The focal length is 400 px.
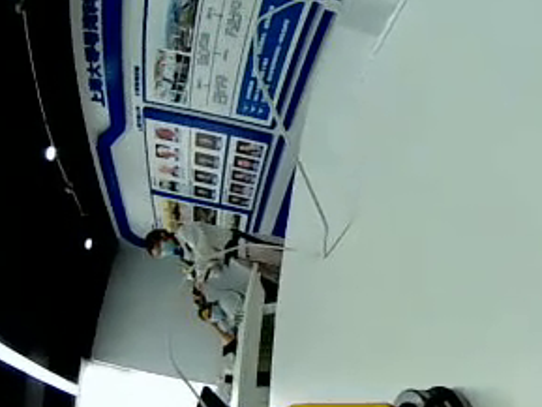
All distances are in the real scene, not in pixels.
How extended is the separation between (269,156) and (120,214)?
194.4 centimetres

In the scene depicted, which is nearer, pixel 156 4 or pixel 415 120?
pixel 415 120

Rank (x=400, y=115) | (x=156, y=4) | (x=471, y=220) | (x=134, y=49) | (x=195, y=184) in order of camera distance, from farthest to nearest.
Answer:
(x=195, y=184) > (x=134, y=49) > (x=156, y=4) > (x=400, y=115) > (x=471, y=220)

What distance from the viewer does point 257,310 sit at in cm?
209.1

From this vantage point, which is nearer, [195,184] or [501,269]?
[501,269]

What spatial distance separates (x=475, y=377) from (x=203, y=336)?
14.094 ft

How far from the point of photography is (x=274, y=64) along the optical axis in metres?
2.513

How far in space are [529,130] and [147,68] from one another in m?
2.876

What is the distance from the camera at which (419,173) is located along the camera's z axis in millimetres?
215

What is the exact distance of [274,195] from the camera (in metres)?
3.624

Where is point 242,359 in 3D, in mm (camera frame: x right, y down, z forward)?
(-186, 815, 2022)

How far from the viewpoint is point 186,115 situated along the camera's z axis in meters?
2.962

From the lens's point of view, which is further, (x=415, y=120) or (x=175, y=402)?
(x=175, y=402)

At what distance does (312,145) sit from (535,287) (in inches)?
27.18

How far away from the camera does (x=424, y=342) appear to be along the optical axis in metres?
0.162

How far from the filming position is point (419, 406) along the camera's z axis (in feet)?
0.390

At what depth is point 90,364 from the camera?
3.868m

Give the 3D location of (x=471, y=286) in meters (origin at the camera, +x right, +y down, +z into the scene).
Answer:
(0.076, 0.031, 0.134)

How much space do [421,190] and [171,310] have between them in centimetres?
438.3

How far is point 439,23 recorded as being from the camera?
0.241 m

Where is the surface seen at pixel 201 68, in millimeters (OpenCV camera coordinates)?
(-522, -911, 2599)

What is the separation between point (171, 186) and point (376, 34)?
344.7 cm

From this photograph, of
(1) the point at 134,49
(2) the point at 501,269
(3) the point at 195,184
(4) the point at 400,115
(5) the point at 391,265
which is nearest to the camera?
(2) the point at 501,269
